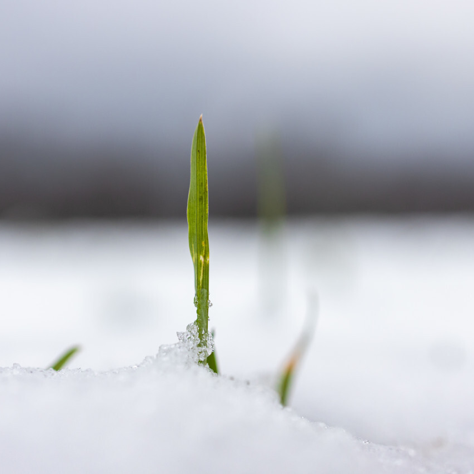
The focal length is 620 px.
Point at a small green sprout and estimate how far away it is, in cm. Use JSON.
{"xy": [199, 231], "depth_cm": 12.7}
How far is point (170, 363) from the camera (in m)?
0.112
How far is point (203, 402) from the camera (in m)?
0.102
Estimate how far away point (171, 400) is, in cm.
10.2
